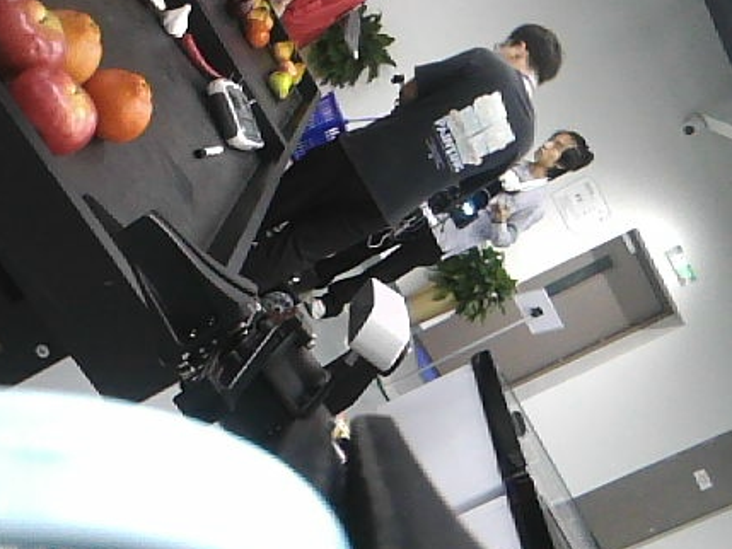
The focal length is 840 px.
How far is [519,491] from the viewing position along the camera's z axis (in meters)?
2.64

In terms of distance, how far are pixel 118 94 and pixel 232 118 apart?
70.8 centimetres

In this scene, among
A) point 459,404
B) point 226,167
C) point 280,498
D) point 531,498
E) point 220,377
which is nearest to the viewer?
point 280,498

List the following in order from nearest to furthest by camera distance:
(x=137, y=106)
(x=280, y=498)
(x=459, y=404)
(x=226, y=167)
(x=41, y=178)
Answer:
(x=280, y=498)
(x=41, y=178)
(x=137, y=106)
(x=226, y=167)
(x=459, y=404)

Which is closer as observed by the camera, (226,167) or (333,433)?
(333,433)

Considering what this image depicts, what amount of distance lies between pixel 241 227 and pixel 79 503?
137.1 cm

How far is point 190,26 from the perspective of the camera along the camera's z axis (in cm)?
193.3

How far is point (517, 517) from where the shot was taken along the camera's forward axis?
2539 mm

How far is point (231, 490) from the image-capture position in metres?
0.08

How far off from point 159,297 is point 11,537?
39.1 centimetres

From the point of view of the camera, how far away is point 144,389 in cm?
90.5

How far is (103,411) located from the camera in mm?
70

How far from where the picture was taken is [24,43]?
35.56 inches

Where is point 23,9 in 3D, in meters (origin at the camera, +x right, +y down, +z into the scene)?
(-0.369, -0.286, 0.901)

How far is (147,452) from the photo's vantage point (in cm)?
7.0

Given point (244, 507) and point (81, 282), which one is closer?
point (244, 507)

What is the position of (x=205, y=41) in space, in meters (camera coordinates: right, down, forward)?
(-0.375, -0.545, 1.961)

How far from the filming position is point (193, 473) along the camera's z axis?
71 millimetres

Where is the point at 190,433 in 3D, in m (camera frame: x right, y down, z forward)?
(-0.016, 0.014, 0.076)

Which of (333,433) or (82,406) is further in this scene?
(333,433)

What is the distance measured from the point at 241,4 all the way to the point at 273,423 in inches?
97.00

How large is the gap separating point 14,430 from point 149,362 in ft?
2.80

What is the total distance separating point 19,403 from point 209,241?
1.32 m
